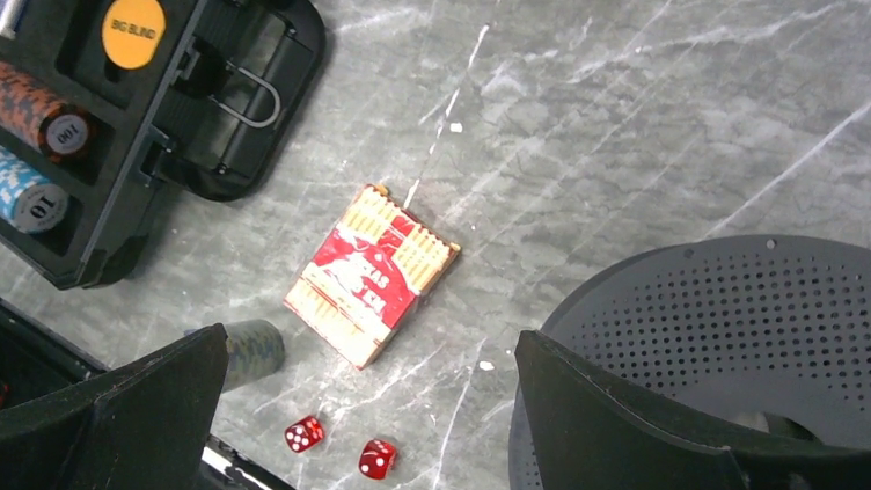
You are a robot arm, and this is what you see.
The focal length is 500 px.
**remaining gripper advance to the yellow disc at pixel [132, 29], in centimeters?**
The yellow disc at pixel [132, 29]: 24.1 centimeters.

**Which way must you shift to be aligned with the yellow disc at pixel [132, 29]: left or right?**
Left, I think.

